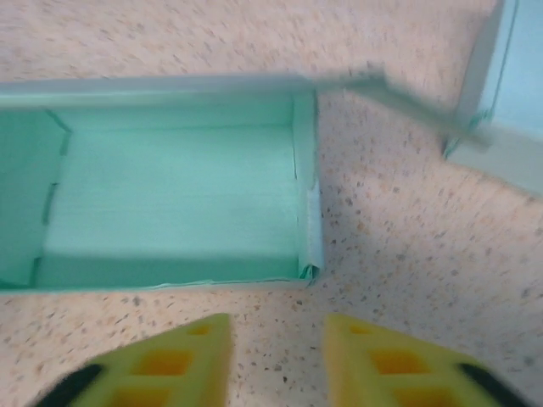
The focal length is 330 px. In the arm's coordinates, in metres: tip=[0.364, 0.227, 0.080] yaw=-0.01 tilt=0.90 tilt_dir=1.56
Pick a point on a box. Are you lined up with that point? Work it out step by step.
Box: at (502, 88)
Spot straight below the gripper: (278, 343)
Error right in the picture ≈ 0.113 m
Error up in the picture ≈ 0.114 m
Picture right, in the arm's axes = (cos(yaw), sin(yaw)) = (cos(-0.01), sin(-0.01)) = (1.000, -0.010)
Picture up, in the arm's axes = (-sin(yaw), cos(yaw)) = (0.010, 1.000)
Move = error right × picture right + error up × picture up = 0.113 × (1.000, -0.010) + 0.114 × (0.010, 1.000) = (0.114, 0.113) m
Target = tip + move = (0.364, 0.227) + (0.114, 0.113) = (0.478, 0.340) m
Distance to move = √(0.114² + 0.113²) = 0.161 m
Lined up (within 0.02 m)? 0.161 ≥ 0.02, so no
